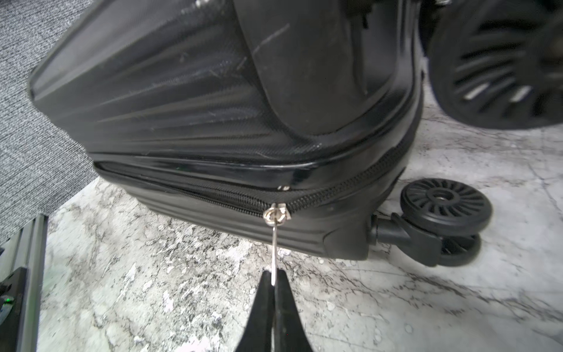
- Need to know if the zipper slider located at (x=275, y=213) is further from the camera than the spot at pixel (x=66, y=116). Yes or no?
- no
- How far away from the viewer does the zip track located at (x=213, y=198) sit? Reply in plain English.
- Relative to the camera, the zip track located at (x=213, y=198) sits at a depth of 13.2 cm.
- Quick one: depth of the spot at pixel (x=244, y=211)? Reply in plain English.
- Looking through the camera, the spot at pixel (x=244, y=211) is about 12.6 cm away.
- Find the distance between the spot at pixel (x=59, y=14) and the camera. Reply in plain English.
- From the lens, the spot at pixel (x=59, y=14) is about 45.6 cm away.
- How far into the scene is the spot at pixel (x=476, y=177), counting from the camera? Reply in plain English.
- The photo places the spot at pixel (x=476, y=177) at a depth of 19.0 cm.
- I need to know if the spot at pixel (x=361, y=86) is closer than 4.1 cm to the camera. Yes or no?
- no
- Tell me the distance from the viewpoint to the spot at pixel (x=160, y=147). Reply in plain English.
- Relative to the camera, the spot at pixel (x=160, y=147) sits at a depth of 12.1 cm.
- Camera distance of the spot at pixel (x=403, y=162)? Reply in plain English.
- In camera coordinates, the spot at pixel (x=403, y=162) has a depth of 9.9 cm.
